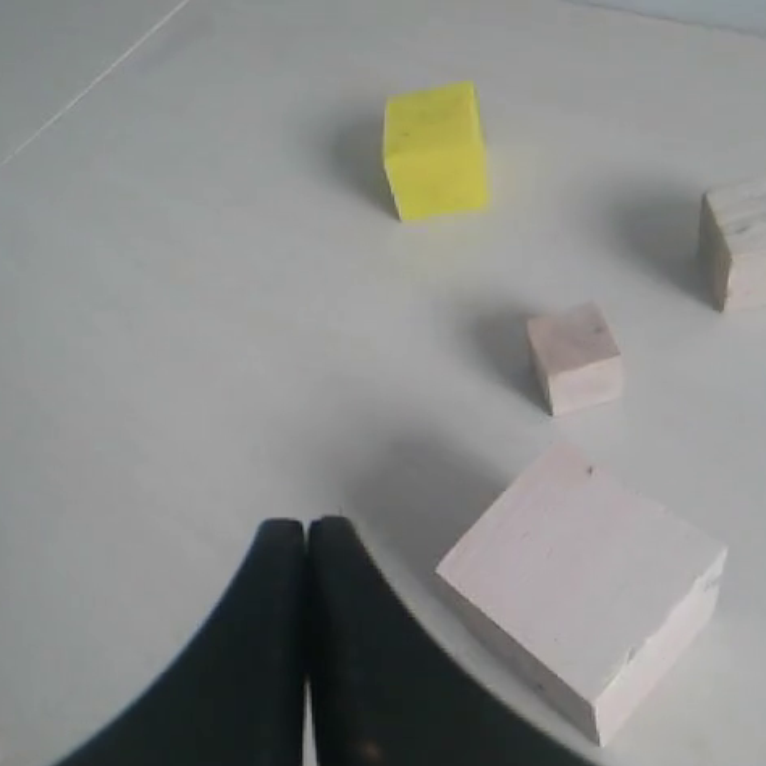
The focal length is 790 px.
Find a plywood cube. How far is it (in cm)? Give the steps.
Location: (760, 243)
Opposite edges: (757, 178), (757, 306)
Span in the image = 306 − 178 = 128 px
Actual span ≈ 6.9 cm
Distance = focal length × actual span ÷ span in the image = 790 × 6.9 ÷ 128 = 42.6 cm
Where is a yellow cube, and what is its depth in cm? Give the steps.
Location: (437, 149)
Opposite edges: (425, 91), (442, 213)
Span in the image = √((442 − 425)² + (213 − 91)²) = 123 px
Actual span ≈ 8.4 cm
Distance = focal length × actual span ÷ span in the image = 790 × 8.4 ÷ 123 = 54.0 cm
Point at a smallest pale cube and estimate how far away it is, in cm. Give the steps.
Location: (574, 361)
Opposite edges: (563, 311), (589, 405)
Span in the image = √((589 − 563)² + (405 − 311)²) = 98 px
Actual span ≈ 5.3 cm
Distance = focal length × actual span ÷ span in the image = 790 × 5.3 ÷ 98 = 42.7 cm
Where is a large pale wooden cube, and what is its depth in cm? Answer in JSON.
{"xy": [582, 590], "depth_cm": 31.4}
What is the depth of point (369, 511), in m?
0.453
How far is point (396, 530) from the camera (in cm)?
44.1
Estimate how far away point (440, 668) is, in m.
0.078
